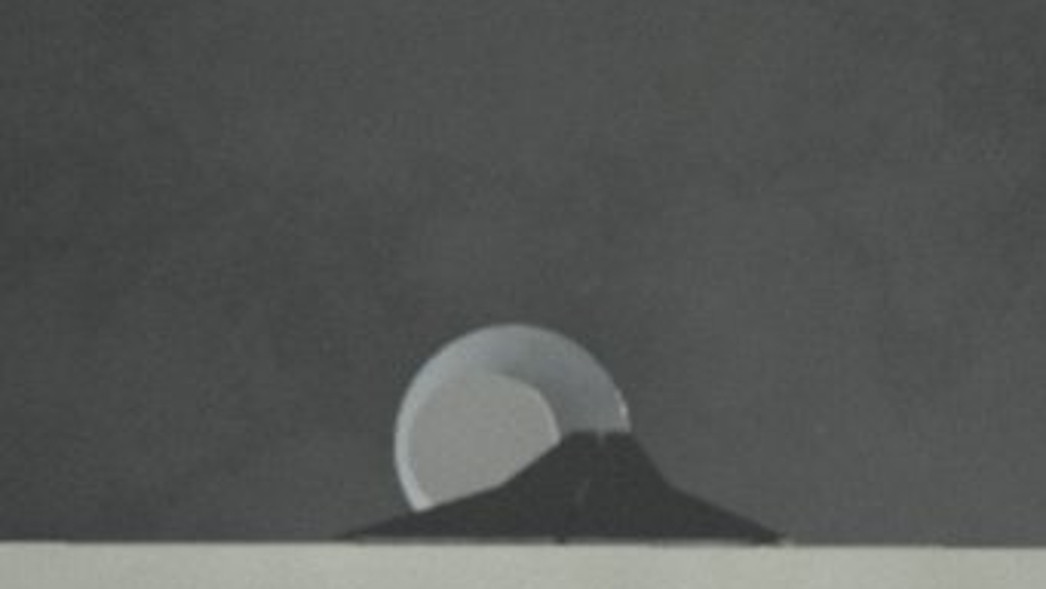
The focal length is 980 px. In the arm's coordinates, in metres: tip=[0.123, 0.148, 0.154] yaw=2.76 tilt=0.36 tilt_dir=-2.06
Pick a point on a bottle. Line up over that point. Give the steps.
Bottle: pixel (498, 412)
Where the gripper would land: (617, 434)
Gap right in the image: about -0.025 m
Gap up in the image: about 0.005 m
Image right, in the arm's axes = (cos(yaw), sin(yaw)) = (cos(2.76), sin(2.76)) = (-0.928, 0.372)
Image up, in the arm's axes = (-sin(yaw), cos(yaw)) = (-0.372, -0.928)
Move = gap right * image right + gap up * image up = -0.025 * (-0.928, 0.372) + 0.005 * (-0.372, -0.928) = (0.021, -0.014) m
New position = tip + move = (0.123, 0.148) + (0.021, -0.014) = (0.144, 0.134) m
Length of the move = sqrt(0.021^2 + (-0.014)^2) = 0.025 m
Lined up already (within 0.02 m)? 0.025 >= 0.02, so no
